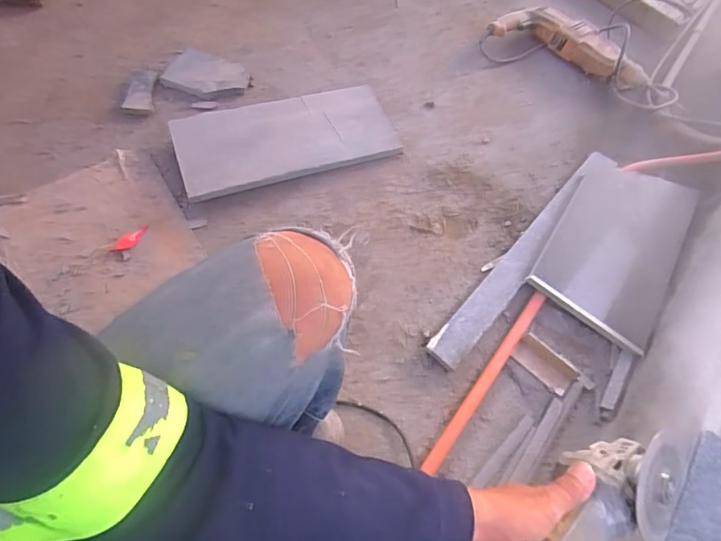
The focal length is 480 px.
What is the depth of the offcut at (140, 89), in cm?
103.4
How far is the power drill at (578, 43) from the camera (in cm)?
121.5
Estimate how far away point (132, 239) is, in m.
0.855
